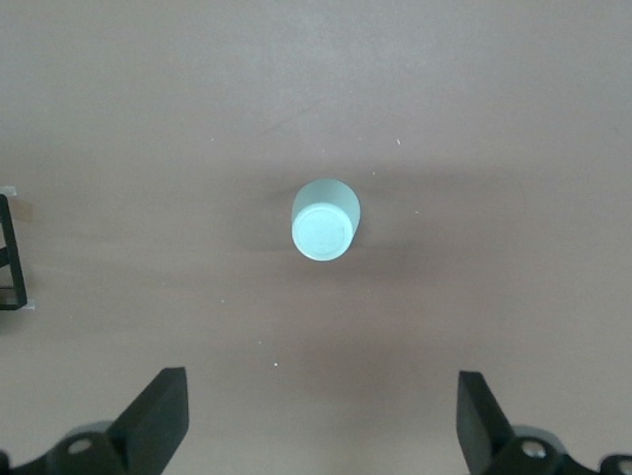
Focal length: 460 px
The up/down offset of the light blue cup at column 326, row 206 from the tool axis, in the end effector's frame, is 0.037 metres up.
